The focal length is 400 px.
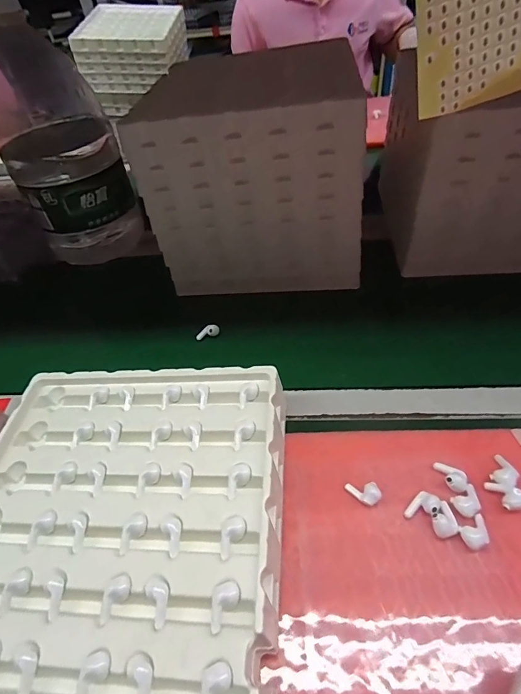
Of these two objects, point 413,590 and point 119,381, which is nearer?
point 413,590

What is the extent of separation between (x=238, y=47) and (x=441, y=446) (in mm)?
1261

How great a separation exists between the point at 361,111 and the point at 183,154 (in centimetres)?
20.0

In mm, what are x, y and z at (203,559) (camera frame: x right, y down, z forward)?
(-43, 160, 299)

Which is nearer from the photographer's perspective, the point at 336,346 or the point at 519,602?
the point at 519,602

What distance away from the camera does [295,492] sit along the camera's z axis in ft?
1.22

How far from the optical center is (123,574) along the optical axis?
29.5 cm

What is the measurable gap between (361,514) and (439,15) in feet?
1.15

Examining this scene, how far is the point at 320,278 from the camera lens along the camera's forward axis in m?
0.56

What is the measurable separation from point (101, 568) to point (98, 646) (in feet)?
0.16

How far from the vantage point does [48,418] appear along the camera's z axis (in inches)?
16.16

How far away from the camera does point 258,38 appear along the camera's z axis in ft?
3.62

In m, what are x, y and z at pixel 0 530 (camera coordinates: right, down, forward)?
(-0.231, 0.162, 0.348)

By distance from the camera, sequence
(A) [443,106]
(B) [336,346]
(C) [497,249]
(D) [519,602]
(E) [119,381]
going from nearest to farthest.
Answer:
(A) [443,106], (D) [519,602], (E) [119,381], (C) [497,249], (B) [336,346]

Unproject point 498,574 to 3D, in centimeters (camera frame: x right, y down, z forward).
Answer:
(18.2, 17.4, 31.0)

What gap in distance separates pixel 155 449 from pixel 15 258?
480mm

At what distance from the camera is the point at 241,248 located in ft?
1.76

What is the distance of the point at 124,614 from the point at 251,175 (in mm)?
445

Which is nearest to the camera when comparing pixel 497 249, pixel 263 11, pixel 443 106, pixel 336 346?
pixel 443 106

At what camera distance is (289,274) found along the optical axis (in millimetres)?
558

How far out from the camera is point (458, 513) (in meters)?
0.34

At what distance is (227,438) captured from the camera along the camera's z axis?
14.58 inches

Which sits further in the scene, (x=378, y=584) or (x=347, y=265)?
(x=347, y=265)
